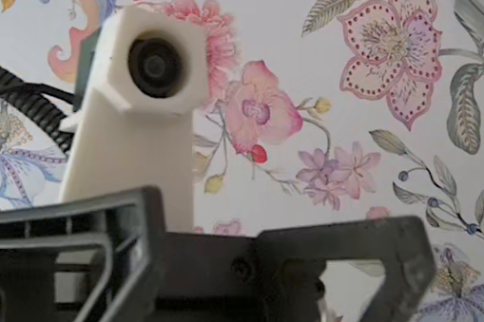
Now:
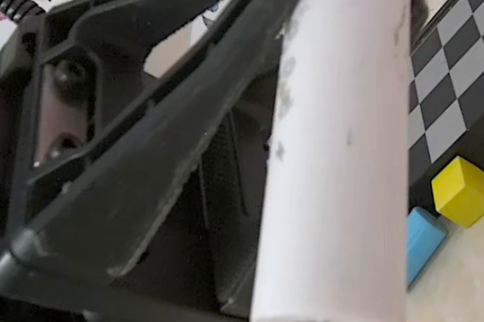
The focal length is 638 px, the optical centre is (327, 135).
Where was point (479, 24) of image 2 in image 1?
out of view
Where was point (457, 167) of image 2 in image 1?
out of view
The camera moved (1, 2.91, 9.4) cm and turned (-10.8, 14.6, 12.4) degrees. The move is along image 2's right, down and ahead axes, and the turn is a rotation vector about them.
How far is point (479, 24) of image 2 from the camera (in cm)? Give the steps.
In image 1: out of view, so can't triangulate
Estimated depth ≈ 48.6 cm
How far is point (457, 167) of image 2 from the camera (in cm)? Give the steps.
In image 1: out of view, so can't triangulate
Estimated depth ≈ 43.4 cm
